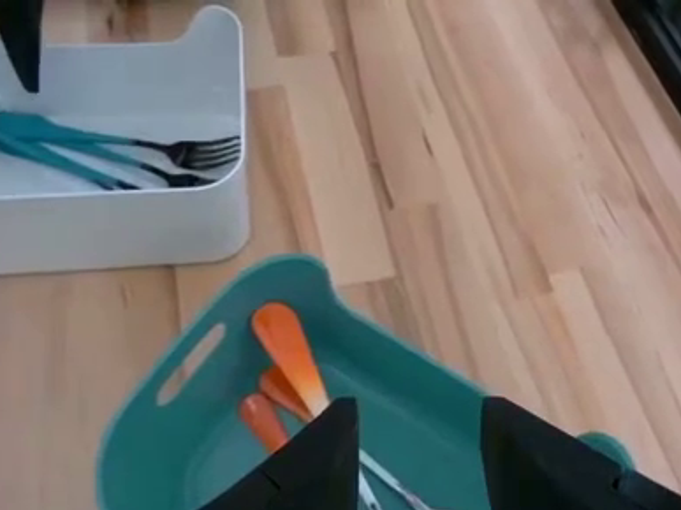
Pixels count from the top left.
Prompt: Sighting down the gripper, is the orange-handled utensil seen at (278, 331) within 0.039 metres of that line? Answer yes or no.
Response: no

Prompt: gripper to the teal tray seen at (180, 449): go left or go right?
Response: left

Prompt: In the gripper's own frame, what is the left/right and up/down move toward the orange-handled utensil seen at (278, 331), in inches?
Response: left 2.3 inches; down 1.9 inches

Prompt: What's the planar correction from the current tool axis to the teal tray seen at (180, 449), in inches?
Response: left 4.0 inches; down 3.7 inches

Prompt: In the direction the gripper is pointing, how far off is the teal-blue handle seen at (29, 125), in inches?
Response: 11.8 inches

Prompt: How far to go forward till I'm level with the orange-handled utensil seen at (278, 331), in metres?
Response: 0.167 metres

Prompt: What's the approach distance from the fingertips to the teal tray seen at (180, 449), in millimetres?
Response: 133 millimetres

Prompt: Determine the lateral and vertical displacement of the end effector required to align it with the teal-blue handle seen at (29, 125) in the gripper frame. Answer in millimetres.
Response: left 241 millimetres; up 46 millimetres

